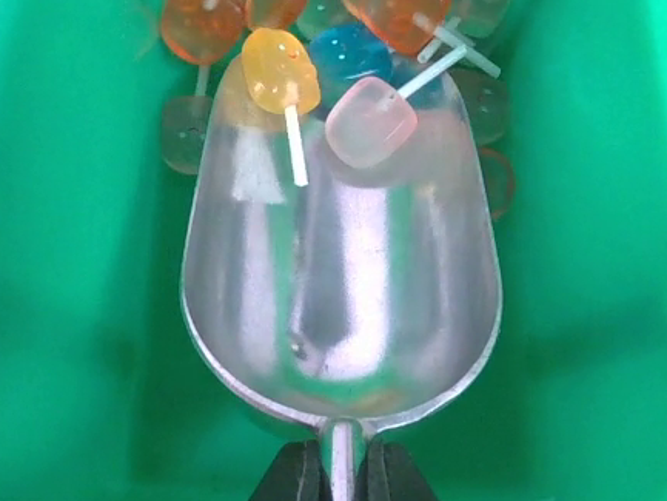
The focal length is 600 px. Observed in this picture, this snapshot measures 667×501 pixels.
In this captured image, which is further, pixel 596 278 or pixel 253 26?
pixel 253 26

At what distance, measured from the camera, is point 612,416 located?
0.108 metres

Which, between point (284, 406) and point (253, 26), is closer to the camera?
point (284, 406)

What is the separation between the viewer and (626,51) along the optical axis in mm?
107

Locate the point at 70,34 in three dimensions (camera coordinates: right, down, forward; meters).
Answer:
(-0.050, -0.041, 0.116)

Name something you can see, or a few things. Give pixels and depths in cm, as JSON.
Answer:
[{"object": "green bin", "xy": [624, 278], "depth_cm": 10.5}, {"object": "candies", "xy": [385, 0], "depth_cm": 14.4}, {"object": "yellow candy", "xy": [281, 70], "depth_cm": 14.3}, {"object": "metal scoop", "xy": [339, 293], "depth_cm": 12.5}, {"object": "pink candy", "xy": [370, 124], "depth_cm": 14.3}]

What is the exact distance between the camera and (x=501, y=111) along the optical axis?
161 mm

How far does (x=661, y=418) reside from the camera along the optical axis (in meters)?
0.093

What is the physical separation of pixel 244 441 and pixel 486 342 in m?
0.070

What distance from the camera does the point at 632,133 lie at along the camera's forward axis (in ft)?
0.340

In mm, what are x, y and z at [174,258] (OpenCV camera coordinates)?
(-42, 2, 160)

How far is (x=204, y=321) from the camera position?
0.113m

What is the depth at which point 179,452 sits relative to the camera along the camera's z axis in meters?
0.147

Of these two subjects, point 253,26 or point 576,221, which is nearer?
point 576,221

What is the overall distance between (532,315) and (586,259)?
30 mm

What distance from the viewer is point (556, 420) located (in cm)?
13.1

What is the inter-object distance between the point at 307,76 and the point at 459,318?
0.226 ft

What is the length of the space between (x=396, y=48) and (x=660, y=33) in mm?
67
